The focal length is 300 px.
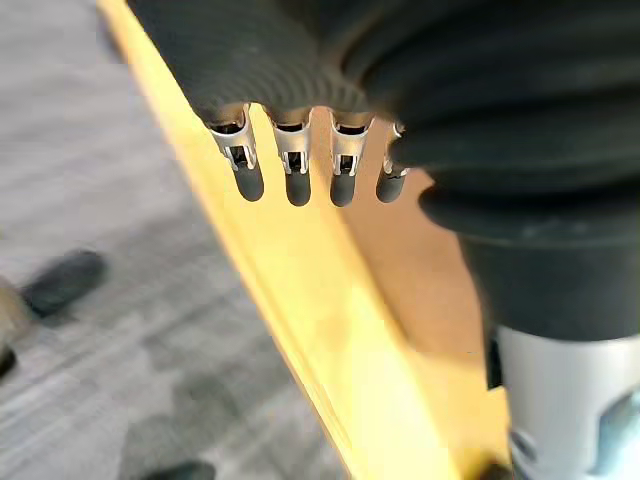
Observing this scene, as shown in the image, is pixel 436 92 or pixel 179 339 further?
pixel 179 339

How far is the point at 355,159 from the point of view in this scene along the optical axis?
158 mm

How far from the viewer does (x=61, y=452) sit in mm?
450

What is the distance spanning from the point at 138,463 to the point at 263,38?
644 mm

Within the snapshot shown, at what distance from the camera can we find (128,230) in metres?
0.522

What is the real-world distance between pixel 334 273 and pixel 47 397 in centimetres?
46.9

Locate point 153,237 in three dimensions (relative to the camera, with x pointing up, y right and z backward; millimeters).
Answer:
(24, -310, -536)

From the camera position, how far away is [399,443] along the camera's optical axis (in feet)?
1.421

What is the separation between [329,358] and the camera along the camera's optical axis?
0.394 m

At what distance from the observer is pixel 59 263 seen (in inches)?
18.75

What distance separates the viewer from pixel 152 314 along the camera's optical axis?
52.1 centimetres

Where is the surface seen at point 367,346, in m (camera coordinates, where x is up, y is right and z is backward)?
(-0.133, 0.054, -0.421)

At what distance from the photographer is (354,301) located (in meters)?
0.419

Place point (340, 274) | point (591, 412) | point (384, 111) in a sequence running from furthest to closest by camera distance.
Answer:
point (340, 274) > point (384, 111) > point (591, 412)

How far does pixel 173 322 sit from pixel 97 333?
109 mm

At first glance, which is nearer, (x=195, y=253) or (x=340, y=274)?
(x=340, y=274)

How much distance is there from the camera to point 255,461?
1.850 feet

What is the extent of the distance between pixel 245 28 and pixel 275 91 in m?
0.023

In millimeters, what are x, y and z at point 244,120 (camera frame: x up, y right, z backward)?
(52, -34, -122)

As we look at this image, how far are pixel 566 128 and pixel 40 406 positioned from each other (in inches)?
26.01

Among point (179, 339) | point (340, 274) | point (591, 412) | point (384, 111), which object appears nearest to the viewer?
point (591, 412)

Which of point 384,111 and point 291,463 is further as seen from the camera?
point 291,463

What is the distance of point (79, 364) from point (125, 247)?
0.192m
